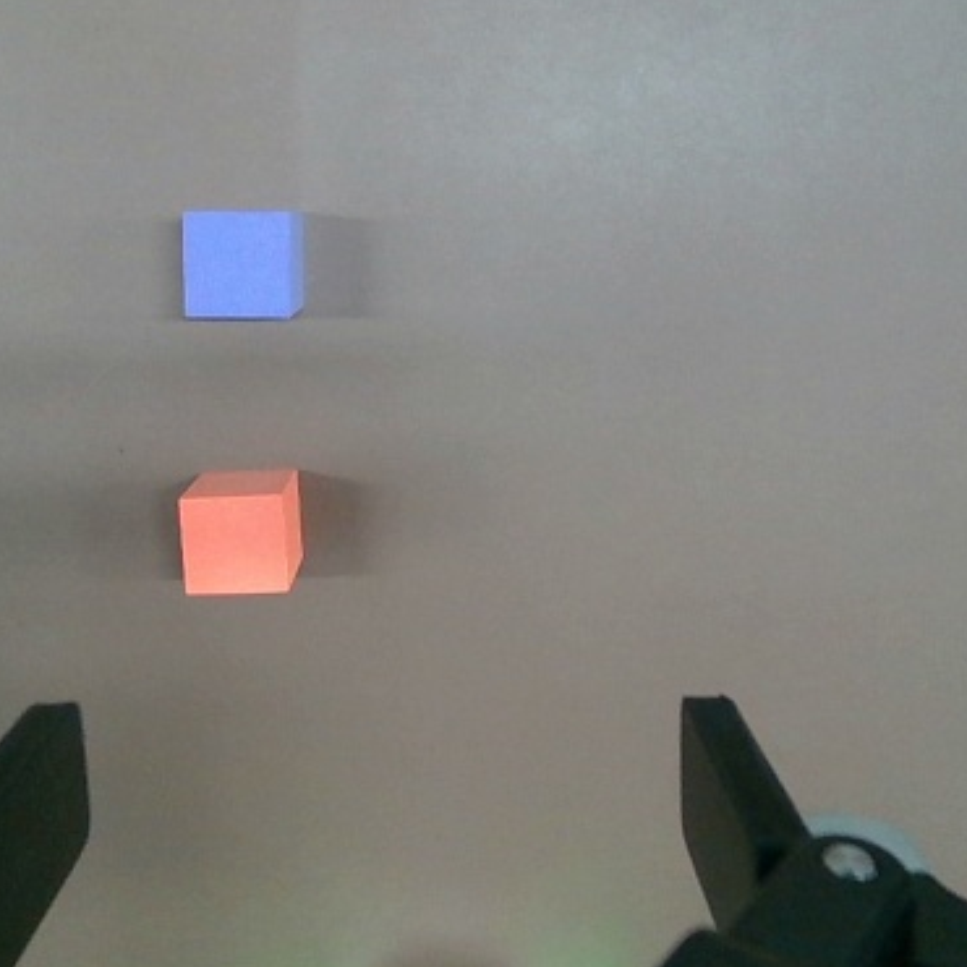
- The blue block @ [244, 254] and the orange block @ [244, 542]: distance, in m?
- approximately 0.171 m
- Could a parallel gripper set to 0.13 m close around the blue block @ [244, 254]?
- yes
